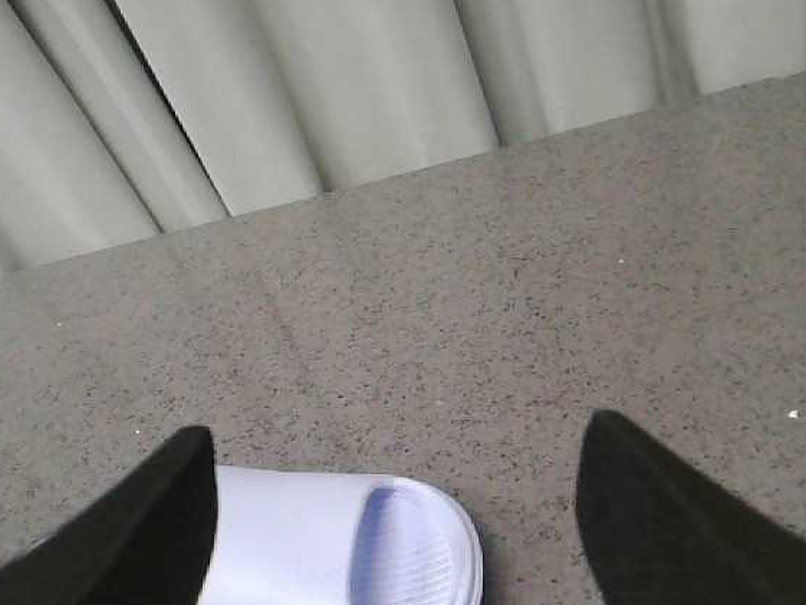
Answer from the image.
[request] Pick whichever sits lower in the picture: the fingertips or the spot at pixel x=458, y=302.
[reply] the fingertips
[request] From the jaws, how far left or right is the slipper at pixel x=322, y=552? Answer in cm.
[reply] left 3.0 cm
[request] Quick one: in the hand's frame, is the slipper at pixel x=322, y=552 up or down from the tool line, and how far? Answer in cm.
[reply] down 13.2 cm
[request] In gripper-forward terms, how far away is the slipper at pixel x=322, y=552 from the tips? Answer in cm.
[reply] 12.9 cm
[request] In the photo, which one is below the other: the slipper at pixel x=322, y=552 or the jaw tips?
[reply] the slipper at pixel x=322, y=552
